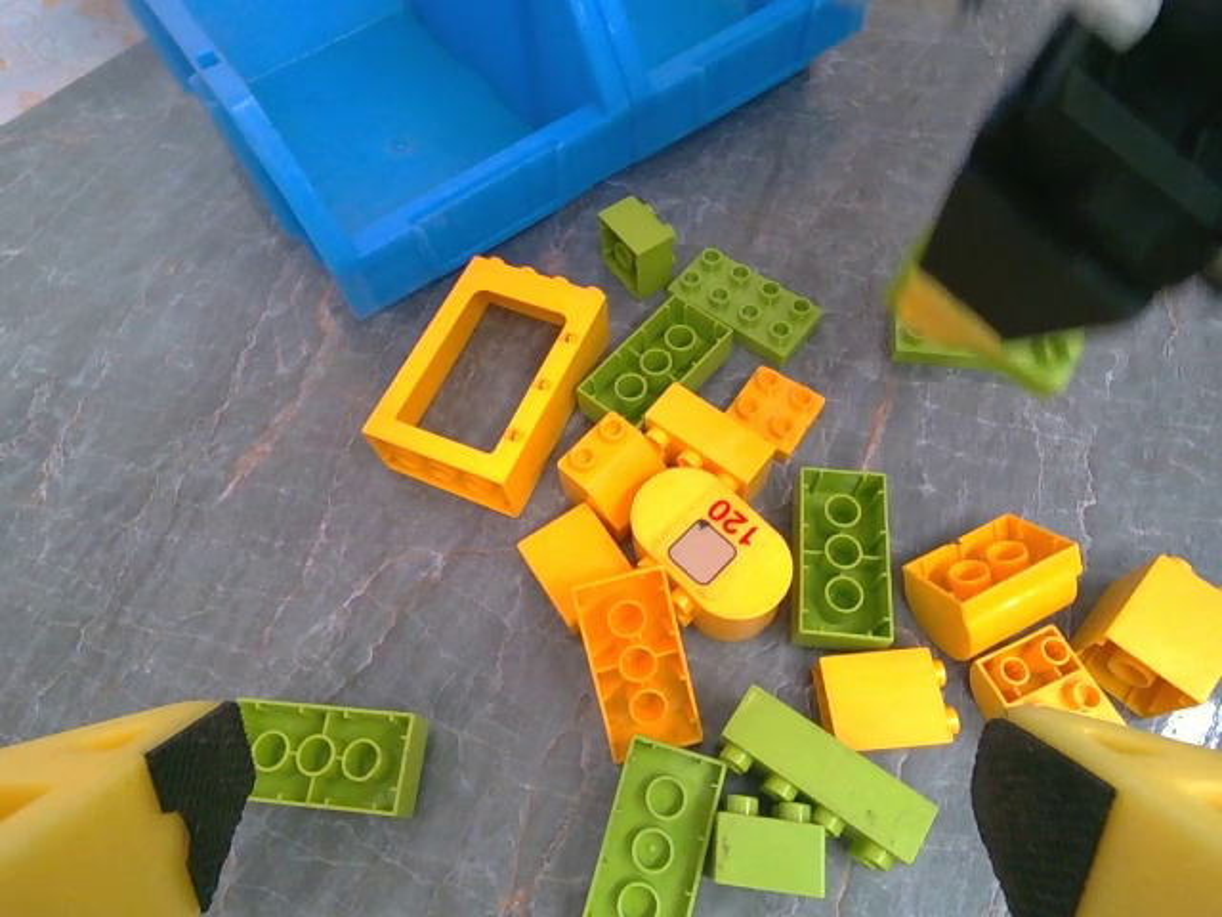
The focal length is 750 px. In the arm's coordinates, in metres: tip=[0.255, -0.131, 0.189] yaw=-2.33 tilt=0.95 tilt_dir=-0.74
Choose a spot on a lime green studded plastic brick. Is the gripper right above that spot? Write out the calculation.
Lime green studded plastic brick: pixel (340, 759)
Spot straight below the gripper: (636, 817)
Error right in the image ≈ -0.097 m
Error up in the image ≈ 0.018 m
Image right, in the arm's axes = (cos(yaw), sin(yaw)) = (cos(-2.33), sin(-2.33)) = (-0.688, -0.725)
Image up, in the arm's axes = (-sin(yaw), cos(yaw)) = (0.725, -0.688)
Move = error right × image right + error up × image up = -0.097 × (-0.688, -0.725) + 0.018 × (0.725, -0.688) = (0.080, 0.058) m
Target = tip + move = (0.255, -0.131) + (0.080, 0.058) = (0.335, -0.073) m
Length of the move = √(0.080² + 0.058²) = 0.099 m
Lined up (within 0.02 m)? 0.099 ≥ 0.02, so no
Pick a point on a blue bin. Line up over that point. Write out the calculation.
Blue bin: pixel (405, 132)
Spot straight below the gripper: (636, 817)
Error right in the image ≈ -0.119 m
Error up in the image ≈ 0.345 m
Image right, in the arm's axes = (cos(yaw), sin(yaw)) = (cos(-2.33), sin(-2.33)) = (-0.688, -0.725)
Image up, in the arm's axes = (-sin(yaw), cos(yaw)) = (0.725, -0.688)
Move = error right × image right + error up × image up = -0.119 × (-0.688, -0.725) + 0.345 × (0.725, -0.688) = (0.332, -0.151) m
Target = tip + move = (0.255, -0.131) + (0.332, -0.151) = (0.587, -0.282) m
Length of the move = √(0.332² + (-0.151)²) = 0.365 m
Already lined up (within 0.02 m)? 0.365 ≥ 0.02, so no
